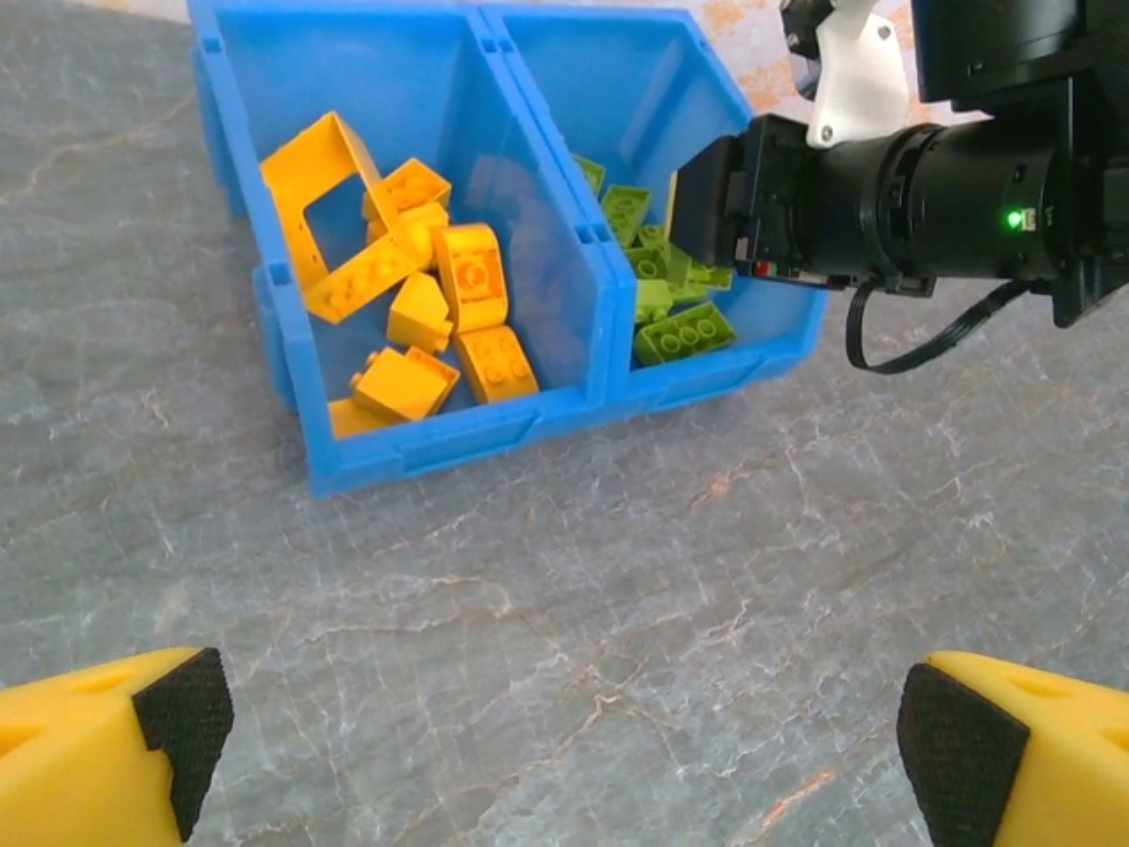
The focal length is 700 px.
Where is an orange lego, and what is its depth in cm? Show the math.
Location: (491, 353)
Opposite edges: (468, 374), (522, 353)
Apparent size = sqrt((522 - 468)**2 + (374 - 353)**2) = 58 px
Real size ~ 3.4 cm
Distance from the camera = focal length * real size / apparent size = 700 * 3.4 / 58 = 41.0 cm
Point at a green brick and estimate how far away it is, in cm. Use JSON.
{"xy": [625, 203], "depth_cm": 49.5}
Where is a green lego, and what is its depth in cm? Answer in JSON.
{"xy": [699, 330], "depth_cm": 45.1}
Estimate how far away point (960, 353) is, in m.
0.560
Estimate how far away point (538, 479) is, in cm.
39.8
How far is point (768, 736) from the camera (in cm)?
37.0
